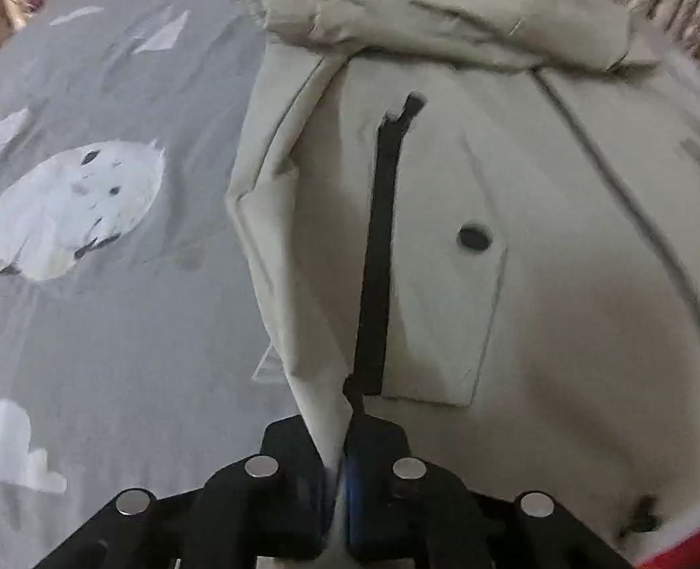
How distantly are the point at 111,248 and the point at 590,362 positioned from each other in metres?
0.22

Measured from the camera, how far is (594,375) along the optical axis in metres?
0.16

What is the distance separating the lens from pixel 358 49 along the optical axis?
23.2cm

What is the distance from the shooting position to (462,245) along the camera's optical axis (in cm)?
18.2

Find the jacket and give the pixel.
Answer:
(533, 273)

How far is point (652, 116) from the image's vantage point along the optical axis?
0.26 metres

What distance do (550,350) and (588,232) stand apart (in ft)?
0.26

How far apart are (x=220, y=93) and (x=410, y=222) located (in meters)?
0.14

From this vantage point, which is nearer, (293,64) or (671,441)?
(671,441)

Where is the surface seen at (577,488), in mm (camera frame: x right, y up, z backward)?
(91, -80, -131)

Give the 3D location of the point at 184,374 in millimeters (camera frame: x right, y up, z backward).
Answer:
(-61, -33, -142)

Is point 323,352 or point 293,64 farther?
point 293,64

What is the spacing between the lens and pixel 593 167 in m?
0.23

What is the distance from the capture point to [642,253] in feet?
0.64

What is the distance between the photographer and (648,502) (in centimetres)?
12.6

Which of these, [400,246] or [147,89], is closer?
[400,246]

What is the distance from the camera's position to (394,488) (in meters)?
0.07

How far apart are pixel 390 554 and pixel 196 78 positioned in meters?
0.27
